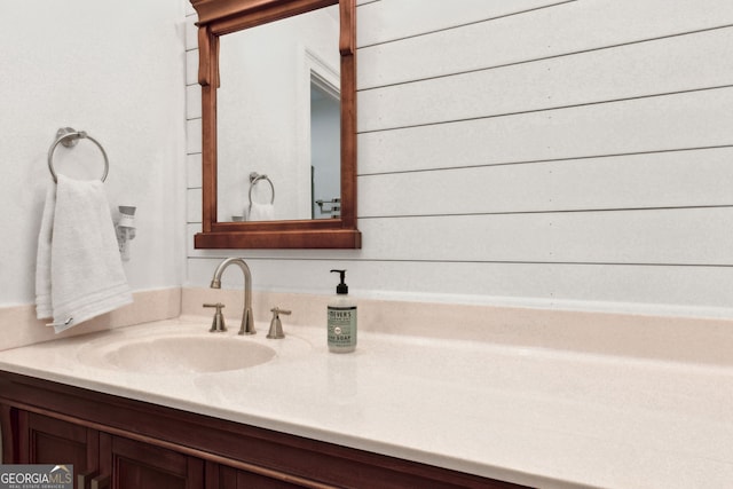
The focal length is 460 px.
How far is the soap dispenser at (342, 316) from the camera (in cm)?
103.3
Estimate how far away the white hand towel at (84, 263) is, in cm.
113.4
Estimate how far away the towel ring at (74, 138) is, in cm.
118.8
